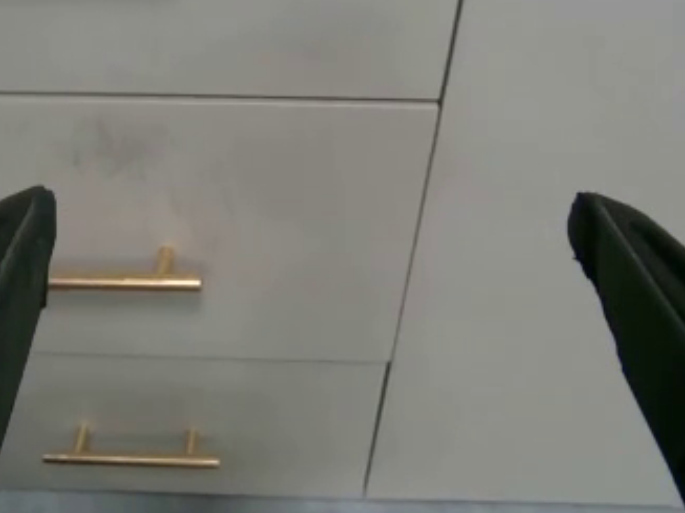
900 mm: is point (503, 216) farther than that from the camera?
No.
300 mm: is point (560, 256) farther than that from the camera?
Yes.
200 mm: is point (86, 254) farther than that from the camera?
Yes.
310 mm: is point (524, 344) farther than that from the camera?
Yes.
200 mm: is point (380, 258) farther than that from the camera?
Yes.
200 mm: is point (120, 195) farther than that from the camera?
Yes.
